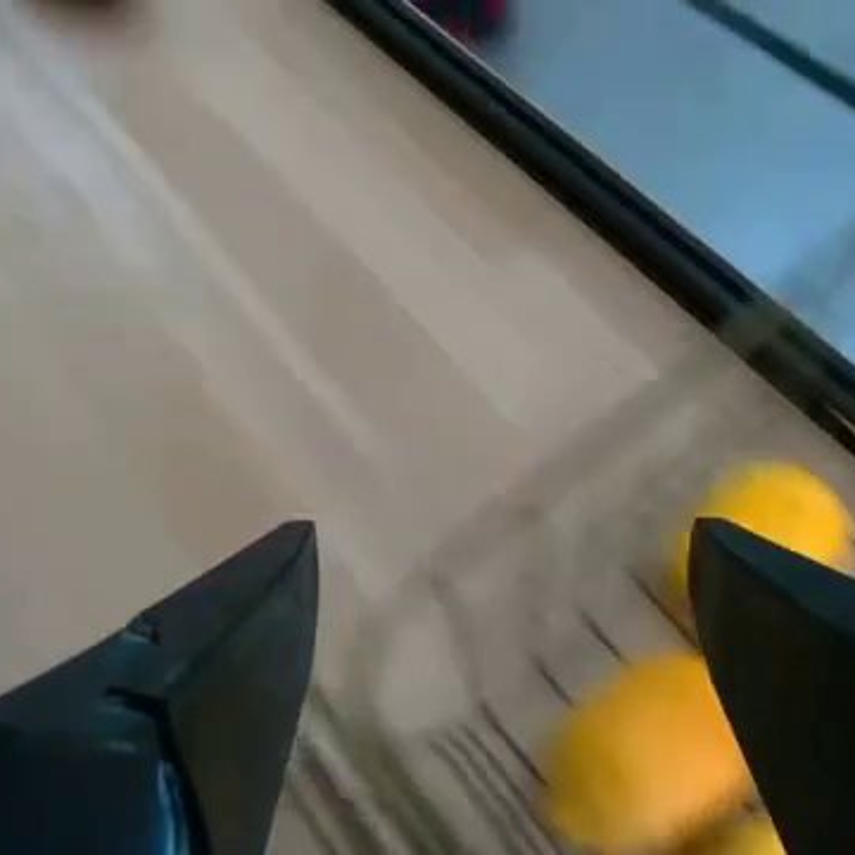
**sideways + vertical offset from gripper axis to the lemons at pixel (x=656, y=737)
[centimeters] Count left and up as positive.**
[-6.0, -11.7]

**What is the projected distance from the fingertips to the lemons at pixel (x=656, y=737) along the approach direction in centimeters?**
9.1

